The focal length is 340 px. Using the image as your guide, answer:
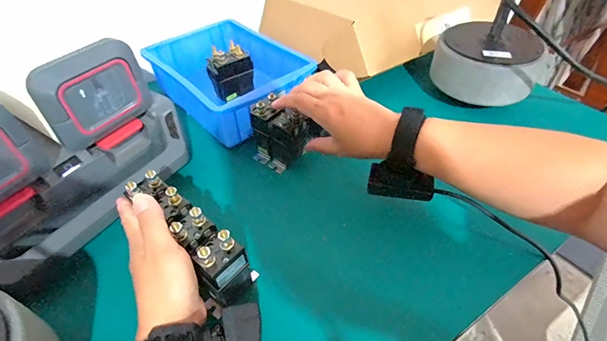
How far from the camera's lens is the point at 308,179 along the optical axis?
0.418 m

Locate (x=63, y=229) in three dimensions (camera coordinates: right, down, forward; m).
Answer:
(-0.242, 0.059, 0.345)

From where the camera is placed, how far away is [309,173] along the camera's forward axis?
42.2cm

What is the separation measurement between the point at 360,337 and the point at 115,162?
33.9cm

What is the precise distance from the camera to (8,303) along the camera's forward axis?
24.4cm

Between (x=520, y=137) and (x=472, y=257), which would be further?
(x=472, y=257)

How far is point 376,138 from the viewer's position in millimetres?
348

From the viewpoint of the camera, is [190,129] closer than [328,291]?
No

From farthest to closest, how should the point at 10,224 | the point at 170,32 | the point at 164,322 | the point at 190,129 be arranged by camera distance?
the point at 170,32 > the point at 190,129 > the point at 10,224 > the point at 164,322

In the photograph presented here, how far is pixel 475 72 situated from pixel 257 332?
0.429 meters

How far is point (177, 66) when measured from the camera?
58.5 cm

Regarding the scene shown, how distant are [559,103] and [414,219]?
0.360m

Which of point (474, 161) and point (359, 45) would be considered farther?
point (359, 45)

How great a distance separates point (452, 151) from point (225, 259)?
0.743 feet

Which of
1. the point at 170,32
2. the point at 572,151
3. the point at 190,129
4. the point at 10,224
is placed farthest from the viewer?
the point at 170,32

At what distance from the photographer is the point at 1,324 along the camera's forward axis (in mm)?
231

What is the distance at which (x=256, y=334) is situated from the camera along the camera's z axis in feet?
0.870

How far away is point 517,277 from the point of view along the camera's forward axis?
0.337 m

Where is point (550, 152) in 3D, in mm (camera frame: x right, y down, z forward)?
(213, -16, 294)

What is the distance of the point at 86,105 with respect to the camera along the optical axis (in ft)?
1.170

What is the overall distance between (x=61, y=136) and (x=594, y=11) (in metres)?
1.863

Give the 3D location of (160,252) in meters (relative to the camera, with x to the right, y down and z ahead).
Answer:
(-0.106, 0.061, 0.254)

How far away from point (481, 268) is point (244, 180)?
0.285 meters
